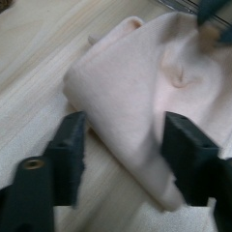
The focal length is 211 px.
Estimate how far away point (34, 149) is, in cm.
10.9
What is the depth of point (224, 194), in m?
0.06
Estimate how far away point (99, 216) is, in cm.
10.0
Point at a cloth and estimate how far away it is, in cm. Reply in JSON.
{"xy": [142, 82], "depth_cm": 10.1}
